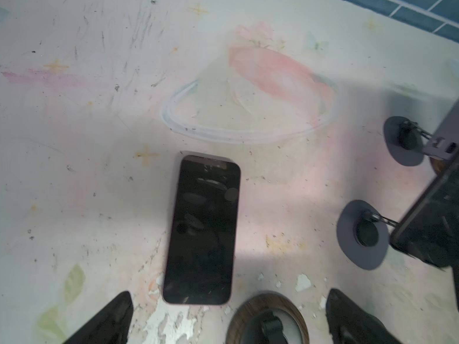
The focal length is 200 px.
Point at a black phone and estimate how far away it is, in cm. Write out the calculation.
Location: (197, 281)
Edges: (171, 228), (235, 234)
Span in pixels = sqrt((235 - 171)^2 + (234 - 228)^2) = 64 px
Physical span: about 7.0 cm
Distance from the camera = focal length * physical span / span in pixels = 200 * 7.0 / 64 = 21.9 cm
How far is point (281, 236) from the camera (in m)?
0.244
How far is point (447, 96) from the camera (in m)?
0.383
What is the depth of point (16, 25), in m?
0.224
